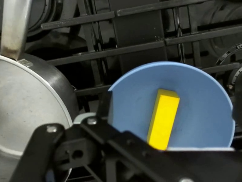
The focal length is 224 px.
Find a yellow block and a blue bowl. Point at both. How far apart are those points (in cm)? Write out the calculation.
Yellow block: pixel (164, 117), depth ≈ 30.3 cm
Blue bowl: pixel (203, 108), depth ≈ 30.6 cm
Offset across the image ≈ 5.5 cm
Depth offset = 30.6 - 30.3 = 0.3 cm
Straight-line distance = √(offset across the image² + depth offset²) = √(5.5² + 0.3²) = 5.5 cm
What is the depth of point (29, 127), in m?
0.331
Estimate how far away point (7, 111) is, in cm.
32.4
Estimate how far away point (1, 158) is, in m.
0.330
